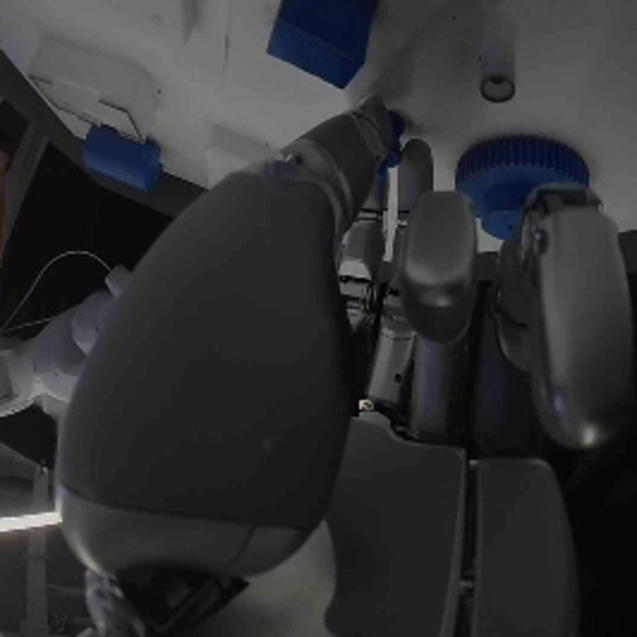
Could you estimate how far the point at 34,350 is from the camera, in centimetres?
Approximately 38.9 centimetres.

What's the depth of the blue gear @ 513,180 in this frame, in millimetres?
Its depth is about 112 millimetres.

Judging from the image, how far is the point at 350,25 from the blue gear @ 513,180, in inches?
The distance is about 3.5 inches.

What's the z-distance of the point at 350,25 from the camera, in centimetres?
6.0 centimetres, roughly.

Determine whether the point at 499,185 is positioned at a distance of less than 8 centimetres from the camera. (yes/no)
No.

